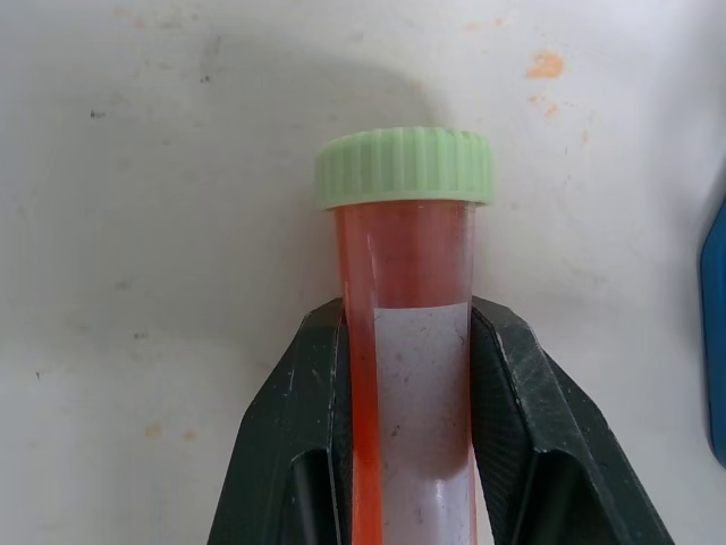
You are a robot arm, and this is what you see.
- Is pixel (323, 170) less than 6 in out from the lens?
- Yes
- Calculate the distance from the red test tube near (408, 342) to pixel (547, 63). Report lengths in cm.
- 7.7 cm
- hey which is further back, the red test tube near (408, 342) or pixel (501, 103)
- Pixel (501, 103)
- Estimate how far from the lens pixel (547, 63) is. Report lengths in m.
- 0.106 m
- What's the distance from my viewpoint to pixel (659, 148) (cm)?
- 11.2 cm
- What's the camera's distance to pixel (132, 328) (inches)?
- 3.8 in
